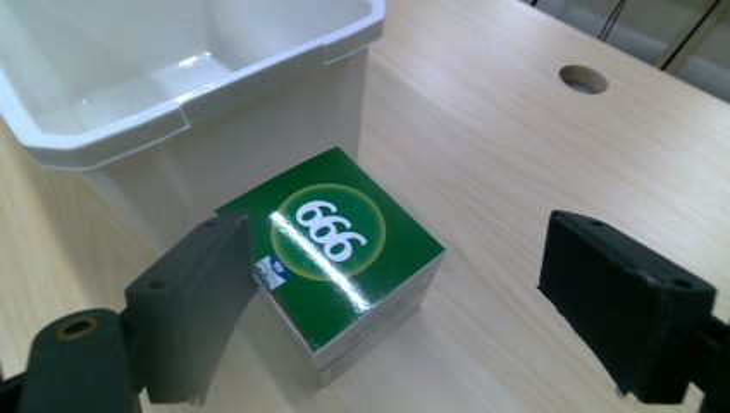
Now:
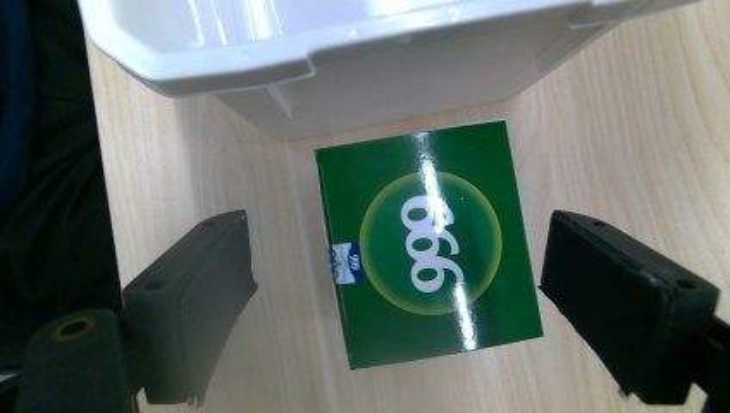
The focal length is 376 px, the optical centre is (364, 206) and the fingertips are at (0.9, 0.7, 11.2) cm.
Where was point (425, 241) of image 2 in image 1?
[324, 229]
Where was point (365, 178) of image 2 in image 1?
[260, 210]
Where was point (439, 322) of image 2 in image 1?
[365, 277]
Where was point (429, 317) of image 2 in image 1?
[354, 276]
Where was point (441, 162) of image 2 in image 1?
[311, 179]
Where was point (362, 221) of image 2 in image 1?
[270, 236]
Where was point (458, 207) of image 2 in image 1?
[337, 199]
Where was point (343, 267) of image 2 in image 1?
[271, 275]
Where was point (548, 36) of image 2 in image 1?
[325, 78]
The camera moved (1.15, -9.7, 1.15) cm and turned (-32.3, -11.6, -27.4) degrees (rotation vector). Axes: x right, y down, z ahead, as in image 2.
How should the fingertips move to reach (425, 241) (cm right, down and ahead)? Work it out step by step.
Same point in image 1: (324, 229)
Lens distortion: small
Corrected for the turn = (324, 229) rotated by (32.3, 11.6, 27.4) degrees = (449, 2)
Parallax in y = 2 - 241 = -239 px
Pixels from centre = 2 - 206 = -204 px
Depth = (focal length * move down - pixels from centre * move ahead) / parallax = (376 * (-9.7) - (-204) * 1.15) / (-239) = (-3647.2 - (-234.6)) / (-239) = -3412.6 / (-239) = 14.3 cm
Right of the camera = (x - centre x) * depth / focal length = (425 - 364) * 14.3 / 376 = 2.3 cm
Down from the camera = (y - centre y) * depth / focal length = (241 - 206) * 14.3 / 376 = 1.3 cm
From the fingertips = (right, down, depth) - fingertips = (2.3, 1.3, 14.3) - (0.9, 0.7, 11.2) = (1.4, 0.6, 3.1) cm
Would the fingertips close on that exact spot? no
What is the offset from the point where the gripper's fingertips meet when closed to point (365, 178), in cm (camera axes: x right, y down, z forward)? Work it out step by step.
Same point in image 1: (260, 210)
Lens distortion: small
Corrected for the turn = (260, 210) rotated by (32.3, 11.6, 27.4) degrees = (393, -55)
Parallax in y = -55 - 178 = -233 px
Pixels from centre = -55 - 206 = -261 px
Depth = (focal length * move down - pixels from centre * move ahead) / parallax = (376 * (-9.7) - (-261) * 1.15) / (-233) = (-3647.2 - (-300.15)) / (-233) = -3347.05 / (-233) = 14.4 cm
Right of the camera = (x - centre x) * depth / focal length = (365 - 364) * 14.4 / 376 = 0.0 cm
Down from the camera = (y - centre y) * depth / focal length = (178 - 206) * 14.4 / 376 = -1.1 cm
From the fingertips = (right, down, depth) - fingertips = (0.0, -1.1, 14.4) - (0.9, 0.7, 11.2) = (-0.9, -1.8, 3.2) cm
Would the fingertips close on that exact spot? no
